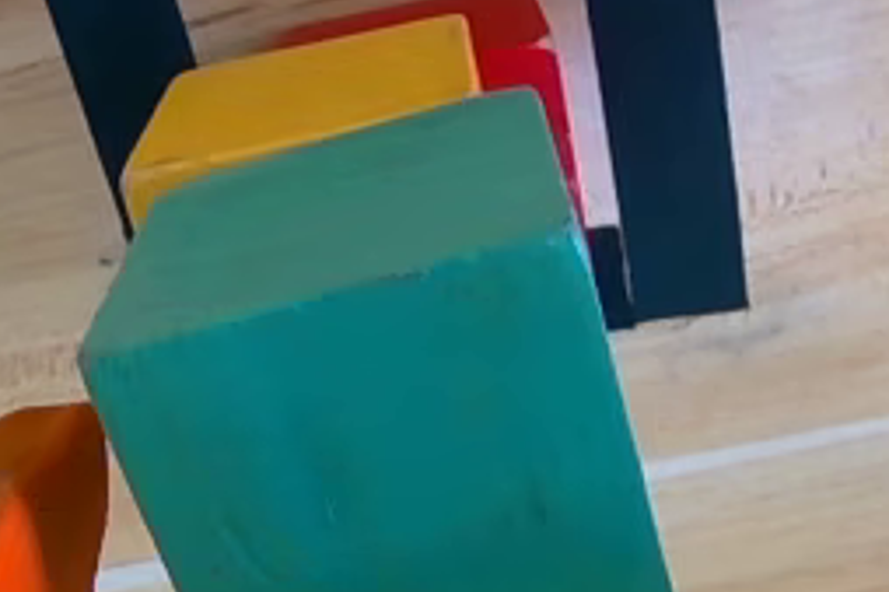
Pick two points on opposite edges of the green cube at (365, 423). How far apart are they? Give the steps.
Real size ≈ 3.9 cm
Opposite edges: (135, 486), (612, 356)
Size in the image = √((612 - 135)² + (486 - 356)²) = 494 px
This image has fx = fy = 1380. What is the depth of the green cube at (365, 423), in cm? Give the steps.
Distance = focal length · real size / size in the image = 1380 · 3.9 / 494 = 10.9 cm
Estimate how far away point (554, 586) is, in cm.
11.7
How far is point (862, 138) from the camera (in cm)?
22.7
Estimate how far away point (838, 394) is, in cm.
24.9
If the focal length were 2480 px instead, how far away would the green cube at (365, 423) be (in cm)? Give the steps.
Distance = focal length · real size / size in the image = 2480 · 3.9 / 494 = 19.6 cm
